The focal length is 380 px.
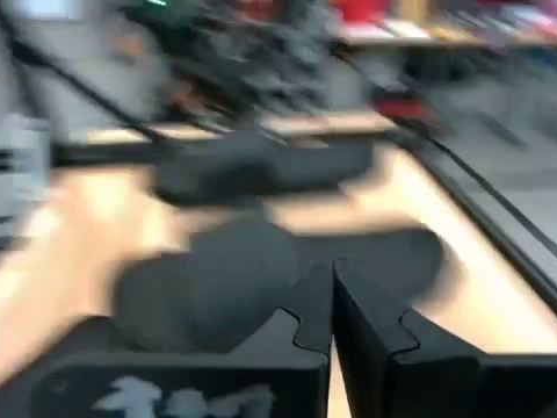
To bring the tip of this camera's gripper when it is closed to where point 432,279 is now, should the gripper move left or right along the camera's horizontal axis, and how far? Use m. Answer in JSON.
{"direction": "right", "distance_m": 0.095}

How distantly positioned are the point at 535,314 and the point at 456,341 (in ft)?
1.609

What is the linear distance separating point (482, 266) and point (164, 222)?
0.466m

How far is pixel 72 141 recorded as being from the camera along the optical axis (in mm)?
743

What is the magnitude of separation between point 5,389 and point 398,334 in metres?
0.419

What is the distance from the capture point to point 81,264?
1.665 ft

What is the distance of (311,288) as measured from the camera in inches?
3.28

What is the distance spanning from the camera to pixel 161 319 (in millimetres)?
237

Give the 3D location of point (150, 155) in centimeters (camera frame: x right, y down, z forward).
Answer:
(-24.6, -10.4, 73.2)

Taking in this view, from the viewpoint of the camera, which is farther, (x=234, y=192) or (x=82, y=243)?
(x=82, y=243)

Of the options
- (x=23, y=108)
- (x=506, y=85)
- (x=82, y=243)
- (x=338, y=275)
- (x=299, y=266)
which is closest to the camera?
(x=338, y=275)

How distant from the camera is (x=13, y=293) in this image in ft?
1.535

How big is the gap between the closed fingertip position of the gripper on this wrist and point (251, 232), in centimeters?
15.0

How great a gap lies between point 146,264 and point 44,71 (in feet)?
1.729

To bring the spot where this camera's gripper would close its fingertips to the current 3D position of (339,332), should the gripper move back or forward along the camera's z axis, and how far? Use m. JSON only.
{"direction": "back", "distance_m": 0.021}

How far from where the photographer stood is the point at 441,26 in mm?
1973

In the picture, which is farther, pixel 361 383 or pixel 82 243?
pixel 82 243

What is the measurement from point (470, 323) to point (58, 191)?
653 mm

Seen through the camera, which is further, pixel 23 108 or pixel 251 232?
pixel 23 108

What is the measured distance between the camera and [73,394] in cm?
3.7

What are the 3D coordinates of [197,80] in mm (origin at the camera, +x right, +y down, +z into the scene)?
(-123, -196, 579)

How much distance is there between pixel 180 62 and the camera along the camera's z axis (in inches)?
21.69

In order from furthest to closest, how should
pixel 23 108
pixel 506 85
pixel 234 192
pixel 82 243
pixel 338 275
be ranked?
1. pixel 506 85
2. pixel 23 108
3. pixel 82 243
4. pixel 234 192
5. pixel 338 275

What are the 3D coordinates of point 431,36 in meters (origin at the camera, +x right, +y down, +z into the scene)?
(0.766, -0.864, 1.845)

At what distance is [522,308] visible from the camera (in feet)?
1.481

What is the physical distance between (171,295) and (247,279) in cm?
5.7

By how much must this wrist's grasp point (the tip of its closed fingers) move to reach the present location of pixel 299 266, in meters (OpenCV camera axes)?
(-0.001, 0.018, 0.133)
